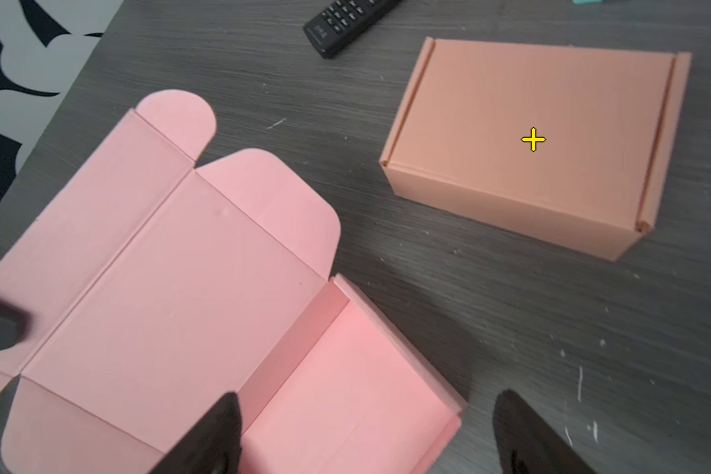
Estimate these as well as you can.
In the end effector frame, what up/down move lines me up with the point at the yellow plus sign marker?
Up by 0.039 meters
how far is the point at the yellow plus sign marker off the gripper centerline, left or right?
Right by 0.098 meters
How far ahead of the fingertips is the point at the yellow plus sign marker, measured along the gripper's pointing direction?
0.131 meters
